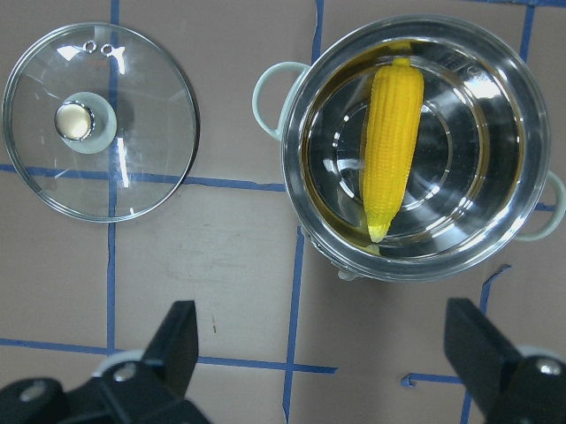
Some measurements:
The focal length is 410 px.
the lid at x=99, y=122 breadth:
0.24 metres
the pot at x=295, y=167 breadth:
0.23 metres
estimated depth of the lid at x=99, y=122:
0.46 metres
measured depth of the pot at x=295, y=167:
0.38 metres
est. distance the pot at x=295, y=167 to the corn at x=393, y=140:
0.10 metres
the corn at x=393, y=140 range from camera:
0.41 metres
